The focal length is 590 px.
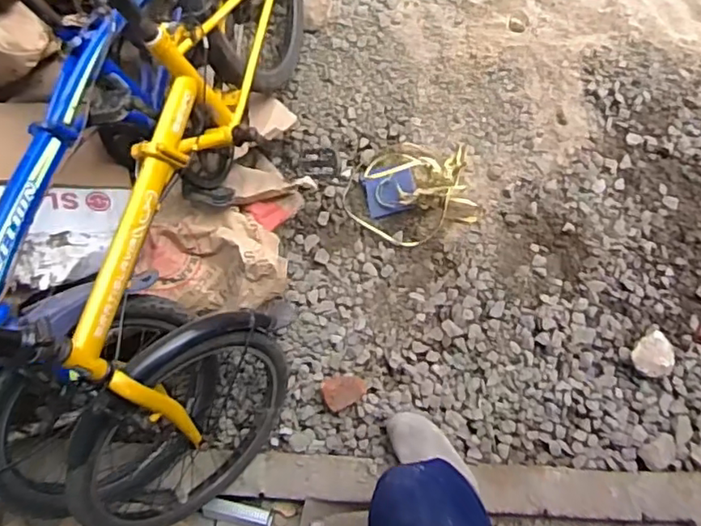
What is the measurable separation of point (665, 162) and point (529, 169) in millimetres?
352

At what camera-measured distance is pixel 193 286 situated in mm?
1284

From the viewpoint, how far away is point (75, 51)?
3.785 feet

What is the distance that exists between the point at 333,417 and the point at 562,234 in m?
0.706

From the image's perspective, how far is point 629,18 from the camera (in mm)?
1477

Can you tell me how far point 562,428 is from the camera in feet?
4.390

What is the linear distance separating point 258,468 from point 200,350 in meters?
0.437

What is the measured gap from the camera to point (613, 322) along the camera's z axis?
1.382 metres

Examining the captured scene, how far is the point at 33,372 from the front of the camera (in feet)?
3.335

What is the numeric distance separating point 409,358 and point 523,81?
29.53 inches

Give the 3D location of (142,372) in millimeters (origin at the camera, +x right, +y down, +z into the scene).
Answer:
(-349, 184, 992)

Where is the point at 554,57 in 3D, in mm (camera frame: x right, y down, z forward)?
(511, -515, 1481)

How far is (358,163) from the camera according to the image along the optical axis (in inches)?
59.18

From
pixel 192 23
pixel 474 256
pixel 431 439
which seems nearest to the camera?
pixel 192 23

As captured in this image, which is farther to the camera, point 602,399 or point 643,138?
point 643,138

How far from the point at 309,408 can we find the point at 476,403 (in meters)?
0.381

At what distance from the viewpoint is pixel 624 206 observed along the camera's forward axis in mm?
1458

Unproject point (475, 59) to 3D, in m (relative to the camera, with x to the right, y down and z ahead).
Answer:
(0.318, -0.518, 1.508)

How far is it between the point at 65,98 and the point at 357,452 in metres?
0.960

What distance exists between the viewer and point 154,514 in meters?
1.207

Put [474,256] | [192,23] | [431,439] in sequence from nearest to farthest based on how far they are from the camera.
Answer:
1. [192,23]
2. [431,439]
3. [474,256]

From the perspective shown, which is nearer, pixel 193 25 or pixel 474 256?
pixel 193 25

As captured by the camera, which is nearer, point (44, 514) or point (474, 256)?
point (44, 514)
